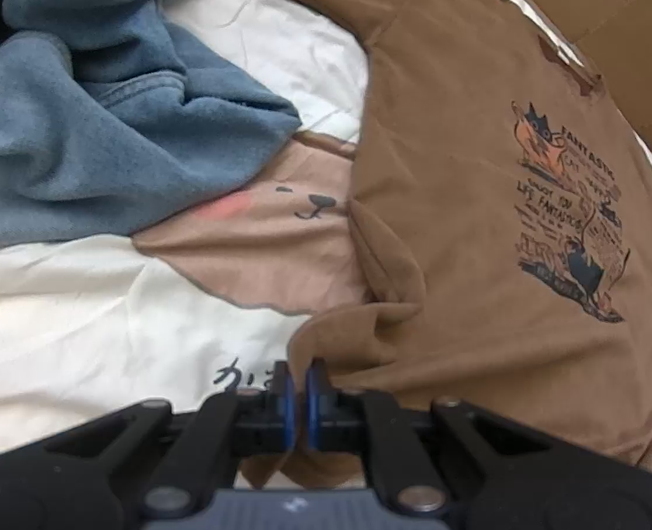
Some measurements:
Q: Find the distance between the cream bedsheet near 53,341 and the camera.
A: Around 6.6in.
Q: From where this photo was taken, how far away is the brown T-shirt near 486,207?
A: Somewhere near 12.7in.
Q: Next, the distance between the cream bedsheet near 53,341 and the brown T-shirt near 486,207.
A: I'd say 12.1in.
Q: When you look at this photo, can you tell me which of the two, the surface at 284,141 or the surface at 24,409, is positioned farther away from the camera that took it?
A: The farther one is the surface at 284,141.
Q: Estimate the depth separation of the surface at 70,272 relative to the surface at 495,429.
A: Around 3.7in, I think.
Q: what depth is the surface at 418,233 at
A: That's 11.1in.
Q: Camera distance of the surface at 47,146?
A: Looks like 6.0in.
